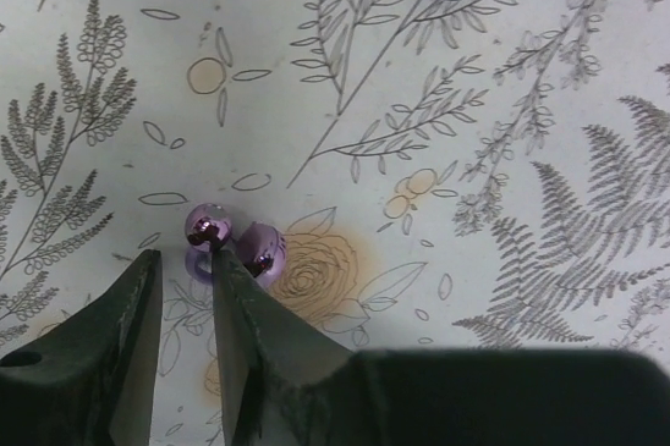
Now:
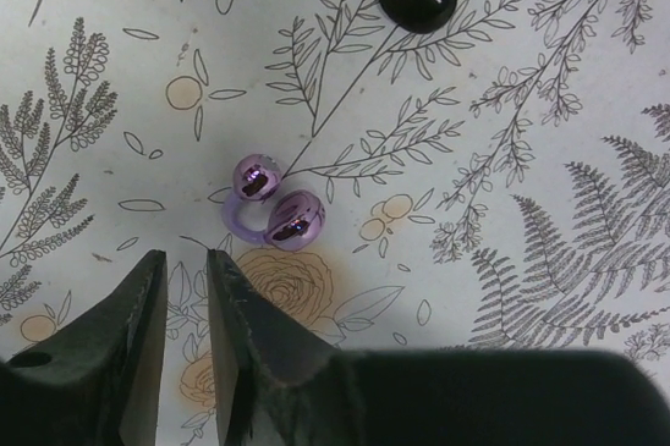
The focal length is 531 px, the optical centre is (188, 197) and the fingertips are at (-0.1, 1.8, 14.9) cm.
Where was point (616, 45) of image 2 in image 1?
[636, 3]
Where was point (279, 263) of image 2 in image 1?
[304, 248]
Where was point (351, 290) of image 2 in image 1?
[375, 269]
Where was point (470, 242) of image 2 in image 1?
[490, 212]
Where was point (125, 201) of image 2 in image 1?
[146, 195]
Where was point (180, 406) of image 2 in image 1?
[204, 402]
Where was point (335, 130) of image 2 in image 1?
[361, 106]
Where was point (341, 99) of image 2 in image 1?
[367, 74]
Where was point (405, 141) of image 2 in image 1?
[430, 113]
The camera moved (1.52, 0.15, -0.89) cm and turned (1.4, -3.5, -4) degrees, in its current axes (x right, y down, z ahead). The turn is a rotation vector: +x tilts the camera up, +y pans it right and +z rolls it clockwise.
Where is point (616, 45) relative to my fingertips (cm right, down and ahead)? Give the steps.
Same point in image 1: (636, 3)
Lens distortion: small
With the camera's turn undone = (636, 3) rotated by (-1.4, 3.5, 4) degrees = (703, 41)
Disparity in x = 703 - 616 = 87 px
Pixels from centre = 703 - 188 = 515 px
Depth = (focal length * move right - pixels from centre * move ahead) / disparity = (531 * 1.52 - 515 * (-0.89)) / 87 = (807.12 - (-458.35)) / 87 = 1265.47 / 87 = 14.5 cm
Right of the camera: about 11.9 cm
Down from the camera: about -4.2 cm
From the fingertips = (right, down, depth) - fingertips = (11.9, -4.2, 14.5) - (-0.1, 1.8, 14.9) = (12.0, -6.0, -0.4) cm
Between the fingers? no
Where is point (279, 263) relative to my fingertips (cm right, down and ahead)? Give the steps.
Same point in image 1: (304, 248)
Lens distortion: small
With the camera's turn undone = (304, 248) rotated by (-1.4, 3.5, 4) degrees = (334, 271)
Disparity in x = 334 - 279 = 55 px
Pixels from centre = 334 - 188 = 146 px
Depth = (focal length * move right - pixels from centre * move ahead) / disparity = (531 * 1.52 - 146 * (-0.89)) / 55 = (807.12 - (-129.94)) / 55 = 937.06 / 55 = 17.0 cm
Right of the camera = (x - centre x) * depth / focal length = (279 - 188) * 17.0 / 531 = 2.9 cm
Down from the camera = (y - centre y) * depth / focal length = (263 - 197) * 17.0 / 531 = 2.1 cm
From the fingertips = (right, down, depth) - fingertips = (2.9, 2.1, 17.0) - (-0.1, 1.8, 14.9) = (3.0, 0.3, 2.1) cm
Between the fingers? maybe
